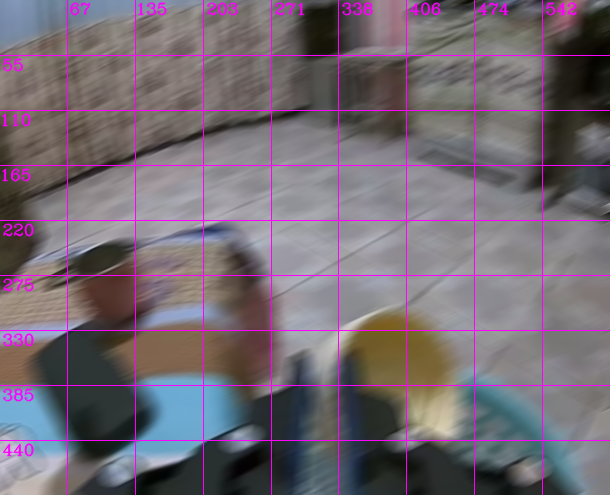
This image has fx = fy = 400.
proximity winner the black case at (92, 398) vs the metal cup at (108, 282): black case
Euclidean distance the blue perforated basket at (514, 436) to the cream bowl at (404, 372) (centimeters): 19
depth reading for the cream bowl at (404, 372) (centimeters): 15
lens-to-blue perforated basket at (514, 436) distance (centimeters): 25
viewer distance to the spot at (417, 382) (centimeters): 15
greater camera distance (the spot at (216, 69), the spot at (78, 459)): spot at (216, 69)
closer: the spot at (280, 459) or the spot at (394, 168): spot at (280, 459)
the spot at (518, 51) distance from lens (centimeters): 146
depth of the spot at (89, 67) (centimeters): 200
